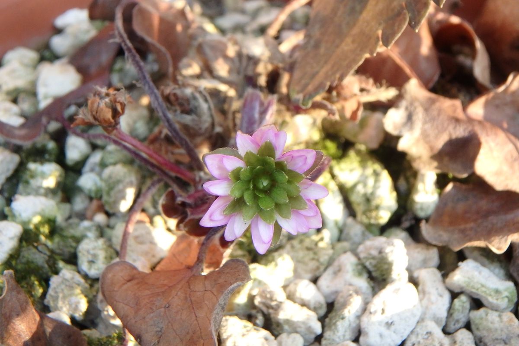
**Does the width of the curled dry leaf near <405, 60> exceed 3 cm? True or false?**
false

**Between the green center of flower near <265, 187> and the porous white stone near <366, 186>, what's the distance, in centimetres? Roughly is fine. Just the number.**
3

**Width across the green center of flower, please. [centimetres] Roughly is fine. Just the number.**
1

